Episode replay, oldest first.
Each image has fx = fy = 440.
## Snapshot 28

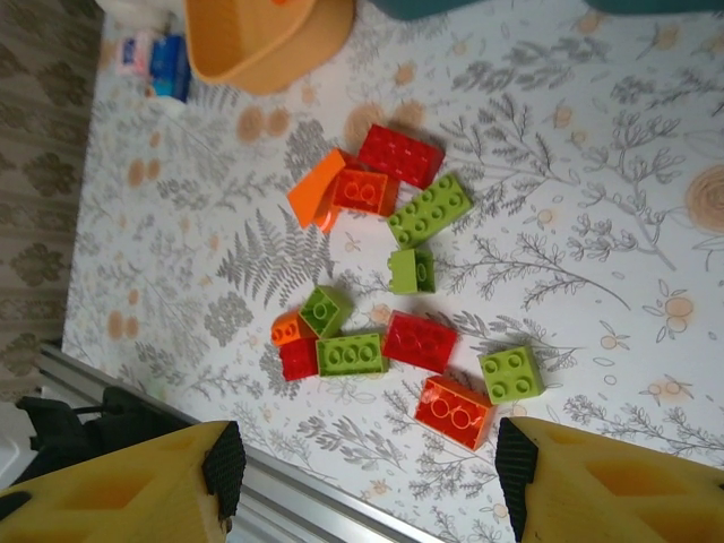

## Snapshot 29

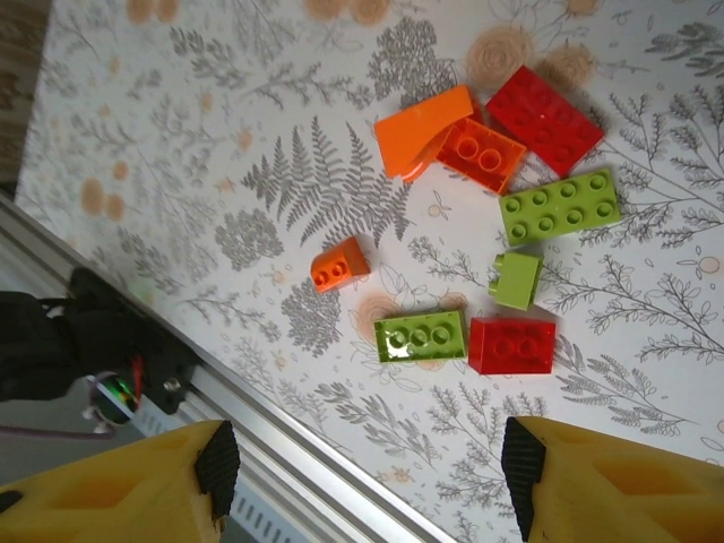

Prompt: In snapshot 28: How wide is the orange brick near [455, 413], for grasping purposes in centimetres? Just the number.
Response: 3.5

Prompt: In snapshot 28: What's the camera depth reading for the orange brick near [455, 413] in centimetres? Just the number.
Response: 29.8

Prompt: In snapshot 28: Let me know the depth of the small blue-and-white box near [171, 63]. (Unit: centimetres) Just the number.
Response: 50.5

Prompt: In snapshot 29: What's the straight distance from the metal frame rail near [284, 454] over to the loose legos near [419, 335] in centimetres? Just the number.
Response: 17.0

